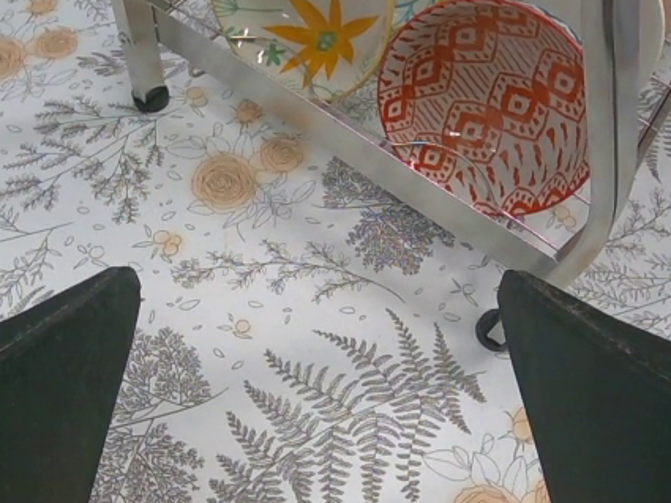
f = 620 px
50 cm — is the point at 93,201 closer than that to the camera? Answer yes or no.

Yes.

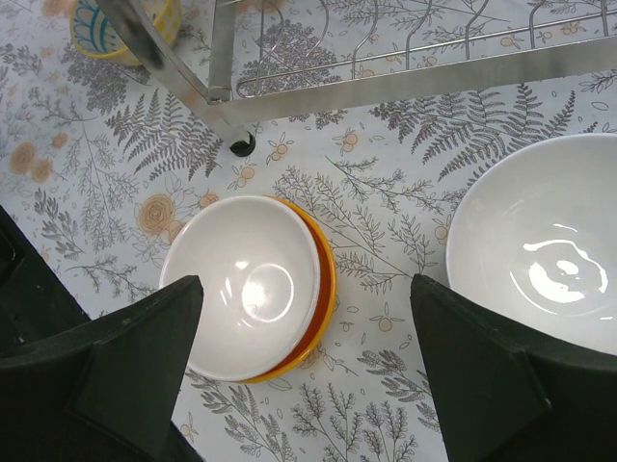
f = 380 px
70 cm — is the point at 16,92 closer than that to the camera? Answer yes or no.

Yes.

